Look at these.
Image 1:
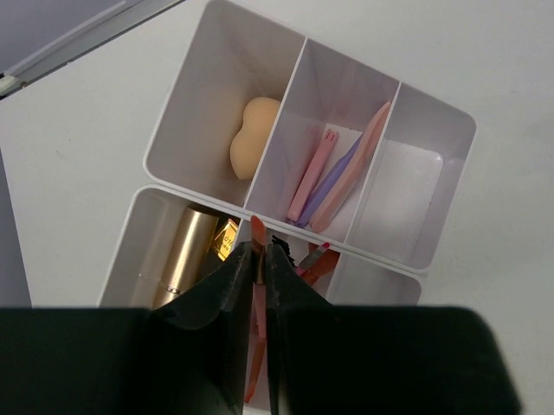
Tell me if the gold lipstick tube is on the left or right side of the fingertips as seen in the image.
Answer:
left
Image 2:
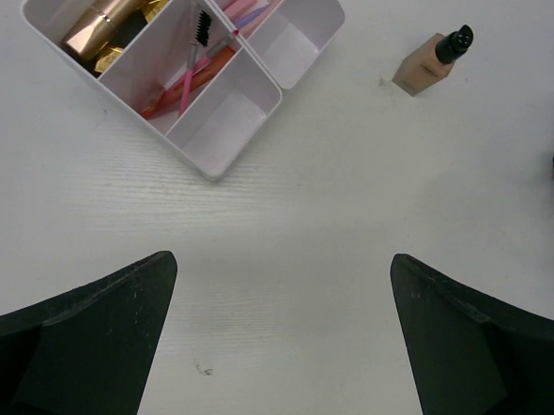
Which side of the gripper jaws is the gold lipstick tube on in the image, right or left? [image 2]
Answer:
left
